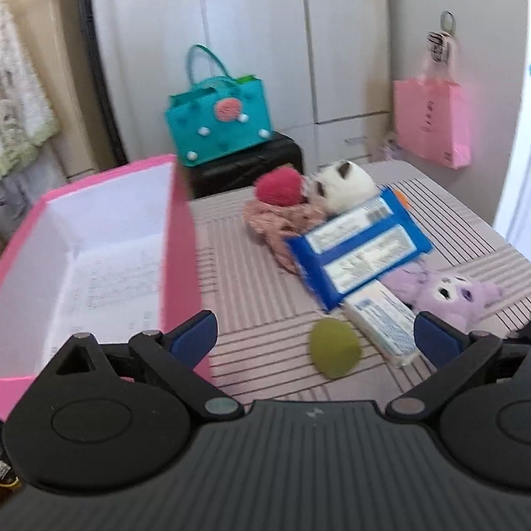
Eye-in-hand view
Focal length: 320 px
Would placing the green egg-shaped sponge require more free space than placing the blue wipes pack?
no

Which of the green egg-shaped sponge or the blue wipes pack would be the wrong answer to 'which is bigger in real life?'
the green egg-shaped sponge

